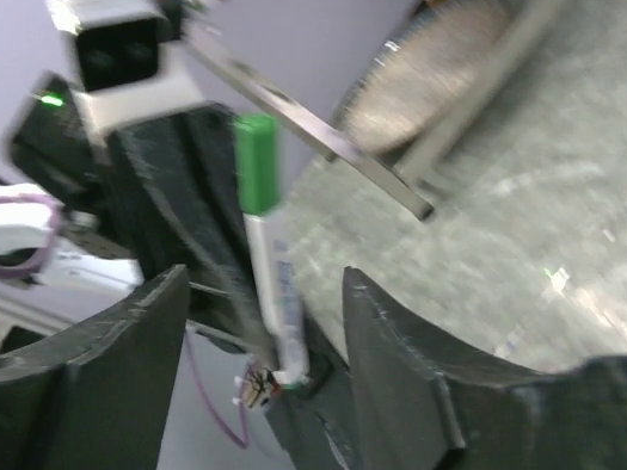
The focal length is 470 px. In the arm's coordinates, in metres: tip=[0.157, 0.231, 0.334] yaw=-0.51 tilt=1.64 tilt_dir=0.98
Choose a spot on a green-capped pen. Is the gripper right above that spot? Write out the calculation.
Green-capped pen: pixel (271, 264)
Where the gripper would land: below the image
Gap right in the image: about -0.004 m
Gap up in the image: about 0.011 m
Image right, in the arm's axes = (cos(yaw), sin(yaw)) = (cos(-0.51), sin(-0.51)) = (0.873, -0.488)
Image up, in the arm's axes = (-sin(yaw), cos(yaw)) = (0.488, 0.873)
Move = gap right * image right + gap up * image up = -0.004 * (0.873, -0.488) + 0.011 * (0.488, 0.873) = (0.002, 0.012) m
New position = tip + move = (0.157, 0.231) + (0.002, 0.012) = (0.159, 0.243) m
Distance to move = sqrt(0.002^2 + 0.012^2) = 0.012 m
Lined up (within 0.02 m)? 0.012 < 0.02, so yes
